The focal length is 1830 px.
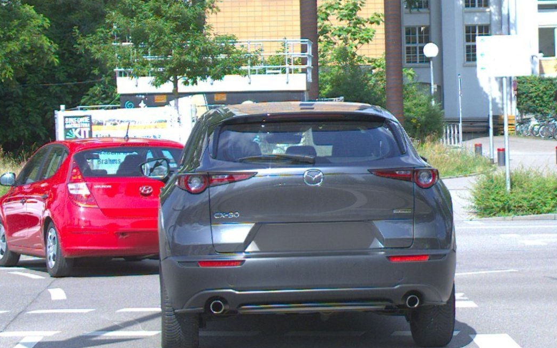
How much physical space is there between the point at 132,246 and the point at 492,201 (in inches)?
654

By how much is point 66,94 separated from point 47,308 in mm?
38464

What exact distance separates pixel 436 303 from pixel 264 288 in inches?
47.0

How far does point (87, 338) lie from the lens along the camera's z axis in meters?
12.3

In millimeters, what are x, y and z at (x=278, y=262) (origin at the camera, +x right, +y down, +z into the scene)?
(-2, 491, 10285)

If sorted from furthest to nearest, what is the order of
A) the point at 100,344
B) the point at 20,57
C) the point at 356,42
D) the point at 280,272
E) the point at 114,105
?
the point at 356,42 → the point at 114,105 → the point at 20,57 → the point at 100,344 → the point at 280,272

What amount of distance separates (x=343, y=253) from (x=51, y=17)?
3851 cm

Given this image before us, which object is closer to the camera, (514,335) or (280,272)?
(280,272)

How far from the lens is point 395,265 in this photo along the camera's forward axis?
1026 cm

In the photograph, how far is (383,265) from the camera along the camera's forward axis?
10314 mm

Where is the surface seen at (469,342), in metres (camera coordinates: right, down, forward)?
(1.13, 0.99, 10.83)

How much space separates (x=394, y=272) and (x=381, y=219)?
307 mm

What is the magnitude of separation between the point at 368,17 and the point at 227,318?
52.1 meters

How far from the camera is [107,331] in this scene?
12677 mm

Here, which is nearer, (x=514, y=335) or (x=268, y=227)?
(x=268, y=227)

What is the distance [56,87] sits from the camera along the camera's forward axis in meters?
53.2

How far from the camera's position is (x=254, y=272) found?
1024 centimetres

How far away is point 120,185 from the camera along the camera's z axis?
1853 cm

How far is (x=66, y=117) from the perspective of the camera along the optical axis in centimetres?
5400

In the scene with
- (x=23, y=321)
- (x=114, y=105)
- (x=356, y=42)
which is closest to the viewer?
(x=23, y=321)

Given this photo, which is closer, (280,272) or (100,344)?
(280,272)

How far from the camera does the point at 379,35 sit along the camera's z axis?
60250mm

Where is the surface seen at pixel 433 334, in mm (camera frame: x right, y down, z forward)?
(919, 941, 10832)
